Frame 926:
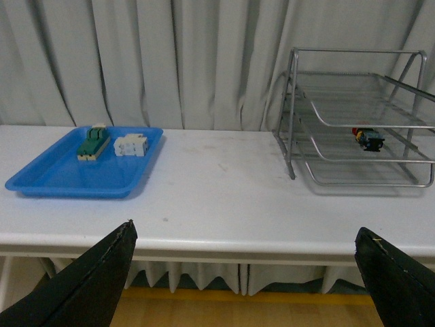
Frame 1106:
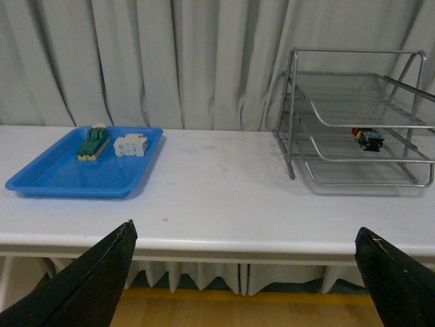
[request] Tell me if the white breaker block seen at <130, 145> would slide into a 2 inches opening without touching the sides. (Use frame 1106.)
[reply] No.
